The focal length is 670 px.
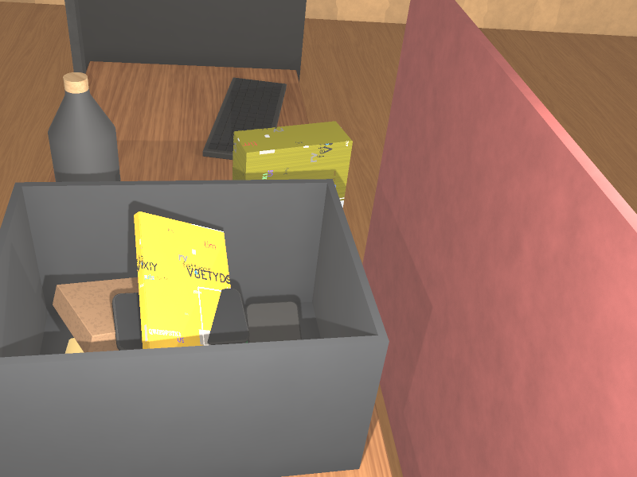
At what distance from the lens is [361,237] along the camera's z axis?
250.8 centimetres

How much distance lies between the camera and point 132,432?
2.260ft

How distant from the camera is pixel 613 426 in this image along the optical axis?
2.692ft

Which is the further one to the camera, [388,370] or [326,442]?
[388,370]

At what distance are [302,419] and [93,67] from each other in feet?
3.901

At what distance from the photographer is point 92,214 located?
861mm

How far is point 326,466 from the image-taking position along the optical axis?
0.789 m

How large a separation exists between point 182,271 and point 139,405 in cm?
17.7

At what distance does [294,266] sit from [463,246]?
461 mm

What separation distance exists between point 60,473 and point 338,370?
12.43 inches

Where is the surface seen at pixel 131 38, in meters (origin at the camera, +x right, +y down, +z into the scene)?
(-0.449, -0.482, 1.612)

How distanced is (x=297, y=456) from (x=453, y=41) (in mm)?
934

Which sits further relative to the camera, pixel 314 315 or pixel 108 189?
pixel 314 315

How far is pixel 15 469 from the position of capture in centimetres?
69.3

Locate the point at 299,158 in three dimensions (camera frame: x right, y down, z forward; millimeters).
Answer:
(-27, -115, 961)

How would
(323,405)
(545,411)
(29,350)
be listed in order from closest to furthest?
(323,405) → (29,350) → (545,411)

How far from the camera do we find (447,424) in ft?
4.582

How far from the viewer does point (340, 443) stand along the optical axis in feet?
2.509

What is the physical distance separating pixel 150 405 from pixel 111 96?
39.61 inches

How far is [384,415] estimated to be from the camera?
1.862 m

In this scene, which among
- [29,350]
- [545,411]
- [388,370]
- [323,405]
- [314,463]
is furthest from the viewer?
[388,370]

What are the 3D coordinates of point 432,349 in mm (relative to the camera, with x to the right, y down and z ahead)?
(254, 247, 1488)

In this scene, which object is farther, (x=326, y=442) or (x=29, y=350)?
(x=29, y=350)
